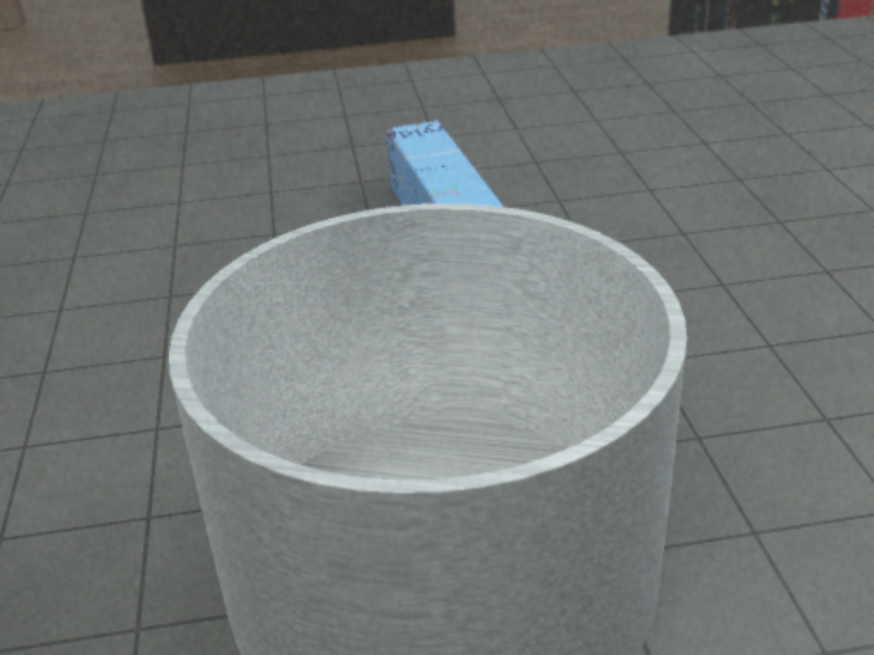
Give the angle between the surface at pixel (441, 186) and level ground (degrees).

0

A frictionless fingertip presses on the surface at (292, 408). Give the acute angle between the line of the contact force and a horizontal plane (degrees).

0

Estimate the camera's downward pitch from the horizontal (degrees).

33

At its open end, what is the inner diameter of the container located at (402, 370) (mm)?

117

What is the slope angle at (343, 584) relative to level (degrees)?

90

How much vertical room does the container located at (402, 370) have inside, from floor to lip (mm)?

78

